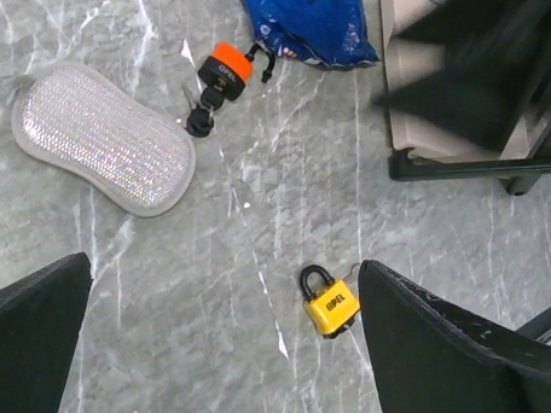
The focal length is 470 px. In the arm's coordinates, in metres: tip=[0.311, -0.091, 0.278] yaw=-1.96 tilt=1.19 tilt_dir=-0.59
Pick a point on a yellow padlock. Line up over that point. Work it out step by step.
Yellow padlock: at (334, 308)
Where the gripper would land: (89, 307)
Gap right in the image ≈ 0.223 m
Gap up in the image ≈ 0.008 m
Image right, in the arm's axes = (cos(yaw), sin(yaw)) = (cos(-1.96), sin(-1.96)) = (-0.379, -0.925)
Image up, in the arm's axes = (-sin(yaw), cos(yaw)) = (0.925, -0.379)
Move = gap right × image right + gap up × image up = 0.223 × (-0.379, -0.925) + 0.008 × (0.925, -0.379) = (-0.077, -0.209) m
Target = tip + move = (0.311, -0.091) + (-0.077, -0.209) = (0.234, -0.300) m
Distance to move = √((-0.077)² + (-0.209)²) = 0.223 m
Lined up before moving (within 0.02 m)? 0.223 ≥ 0.02, so no
